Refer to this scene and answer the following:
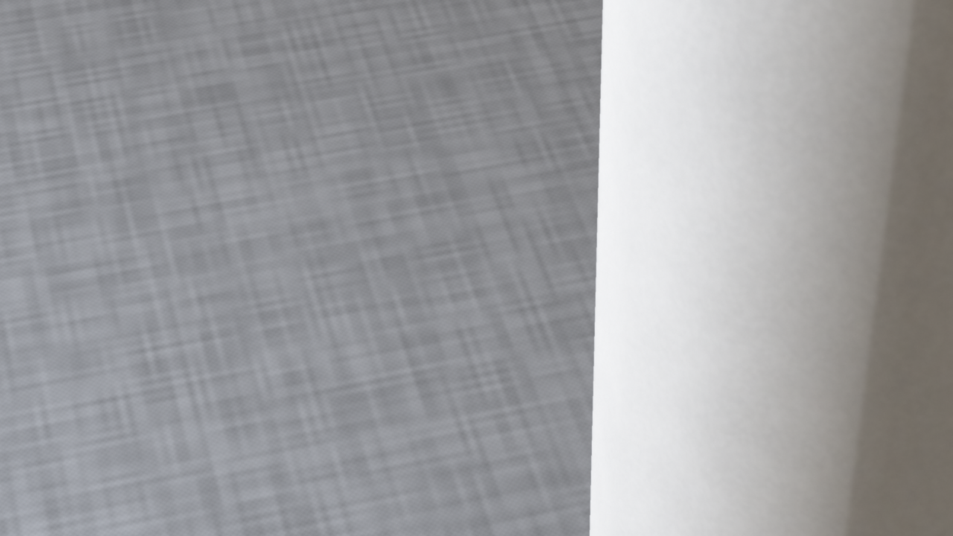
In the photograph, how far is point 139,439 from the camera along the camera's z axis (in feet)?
3.400

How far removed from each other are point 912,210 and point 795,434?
0.119 feet

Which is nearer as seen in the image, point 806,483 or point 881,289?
point 881,289

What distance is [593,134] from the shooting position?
1171 mm

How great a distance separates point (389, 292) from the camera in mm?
1097

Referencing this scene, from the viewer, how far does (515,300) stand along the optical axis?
3.588ft

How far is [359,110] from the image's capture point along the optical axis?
46.58 inches

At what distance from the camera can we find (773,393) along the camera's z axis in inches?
10.49

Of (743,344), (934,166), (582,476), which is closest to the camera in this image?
(934,166)

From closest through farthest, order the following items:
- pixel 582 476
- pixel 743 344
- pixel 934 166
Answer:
pixel 934 166, pixel 743 344, pixel 582 476

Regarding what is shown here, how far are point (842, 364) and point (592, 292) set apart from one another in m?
0.838

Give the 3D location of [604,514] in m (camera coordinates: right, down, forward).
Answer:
(0.017, 0.032, 0.315)

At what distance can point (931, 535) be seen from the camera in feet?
0.899

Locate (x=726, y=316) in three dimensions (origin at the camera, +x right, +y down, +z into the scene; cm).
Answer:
(2.7, 0.5, 26.3)

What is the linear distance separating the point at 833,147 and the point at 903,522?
0.173 feet

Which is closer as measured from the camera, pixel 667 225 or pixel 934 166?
pixel 934 166

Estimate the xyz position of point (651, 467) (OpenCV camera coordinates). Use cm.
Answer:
(2.1, 2.4, 29.1)

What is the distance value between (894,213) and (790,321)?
0.068ft

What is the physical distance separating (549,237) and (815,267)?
34.24 inches

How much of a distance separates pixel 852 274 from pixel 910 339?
0.41 inches

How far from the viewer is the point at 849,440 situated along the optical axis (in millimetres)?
265

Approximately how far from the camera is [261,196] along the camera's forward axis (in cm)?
114.1
